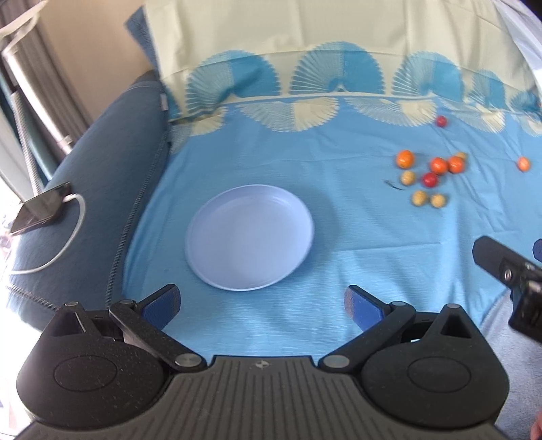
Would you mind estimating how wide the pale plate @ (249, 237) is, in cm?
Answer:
Maybe 20.2 cm.
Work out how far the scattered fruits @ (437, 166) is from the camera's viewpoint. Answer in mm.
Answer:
Depth: 409 mm.
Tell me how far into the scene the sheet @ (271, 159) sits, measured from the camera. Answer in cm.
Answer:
Its depth is about 51.3 cm.
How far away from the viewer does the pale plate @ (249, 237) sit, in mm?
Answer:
403 mm.
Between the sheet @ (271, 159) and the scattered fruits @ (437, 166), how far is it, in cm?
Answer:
Roughly 35.0 cm in a straight line.
